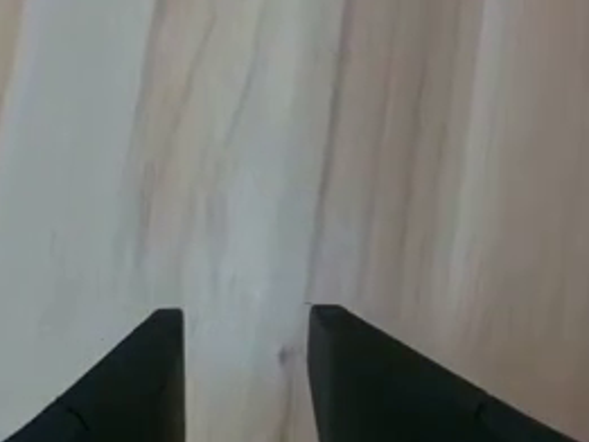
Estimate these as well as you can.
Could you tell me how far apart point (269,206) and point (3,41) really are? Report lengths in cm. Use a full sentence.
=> From point (269,206) to point (3,41) it is 9.9 centimetres.
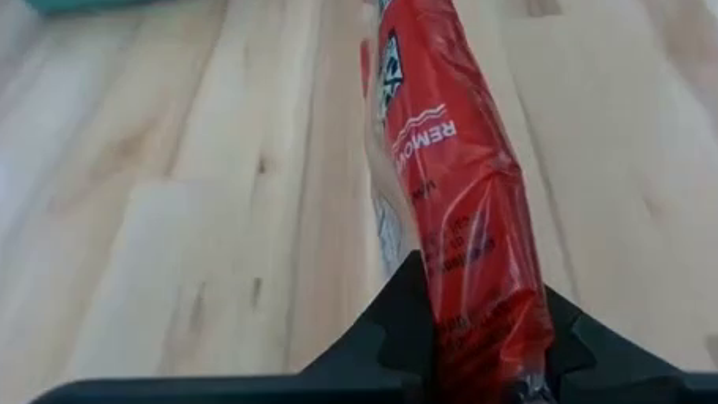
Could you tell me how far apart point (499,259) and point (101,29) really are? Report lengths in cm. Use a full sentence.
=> From point (499,259) to point (101,29) it is 43.6 centimetres.
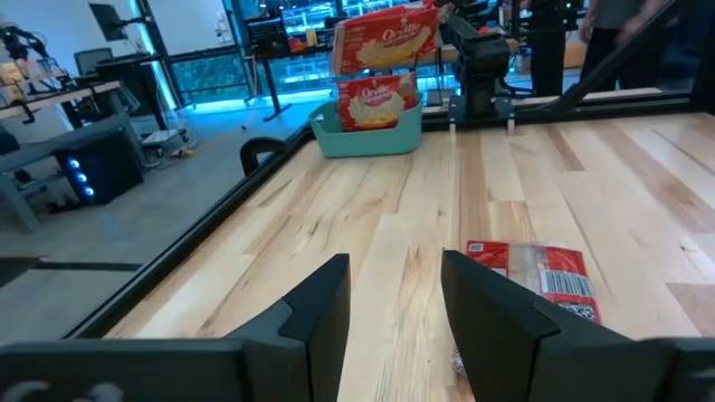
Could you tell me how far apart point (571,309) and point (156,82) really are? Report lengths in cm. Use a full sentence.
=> From point (571,309) to point (156,82) it is 515.1 centimetres.
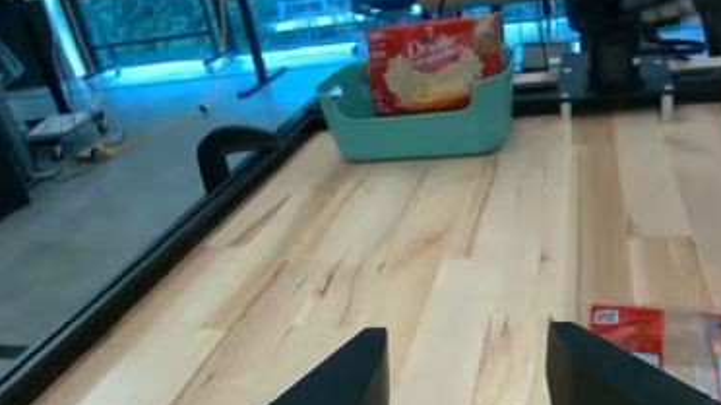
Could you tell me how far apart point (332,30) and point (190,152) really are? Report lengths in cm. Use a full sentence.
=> From point (332,30) to point (190,152) it is 135.7 centimetres.
